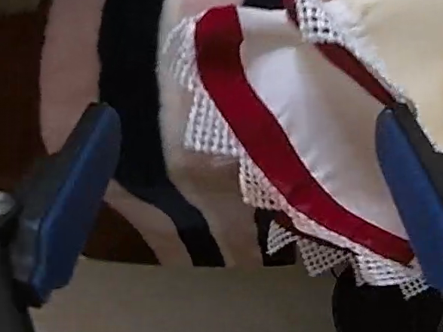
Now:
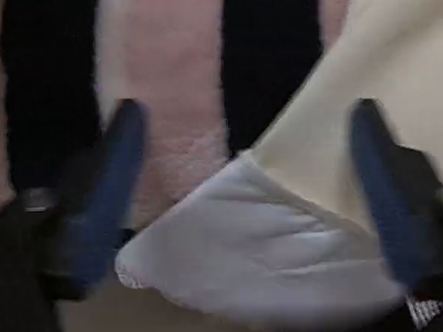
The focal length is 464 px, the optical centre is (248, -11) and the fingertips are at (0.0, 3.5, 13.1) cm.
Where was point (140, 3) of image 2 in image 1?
[185, 18]
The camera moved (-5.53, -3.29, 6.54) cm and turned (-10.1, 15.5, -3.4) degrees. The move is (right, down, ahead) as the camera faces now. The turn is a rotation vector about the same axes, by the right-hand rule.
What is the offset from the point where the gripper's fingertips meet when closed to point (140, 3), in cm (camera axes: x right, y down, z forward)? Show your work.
Match in image 1: (185, 18)
Lens distortion: small
With the camera's turn undone = (185, 18) rotated by (10.1, -15.5, 3.4) degrees = (49, -74)
Parallax in x = 49 - 140 = -91 px
Pixels from centre = 49 - 248 = -199 px
Depth = (focal length * move right - pixels from centre * move ahead) / parallax = (464 * (-5.53) - (-199) * 6.54) / (-91) = (-2565.92 - (-1301.46)) / (-91) = -1264.46 / (-91) = 13.9 cm
Right of the camera = (x - centre x) * depth / focal length = (140 - 248) * 13.9 / 464 = -3.2 cm
Down from the camera = (y - centre y) * depth / focal length = (3 - (-11)) * 13.9 / 464 = 0.4 cm
Offset = (right, down, depth) - fingertips = (-3.2, 0.4, 13.9) - (0.0, 3.5, 13.1) = (-3.2, -3.1, 0.8) cm
Between the fingers? no
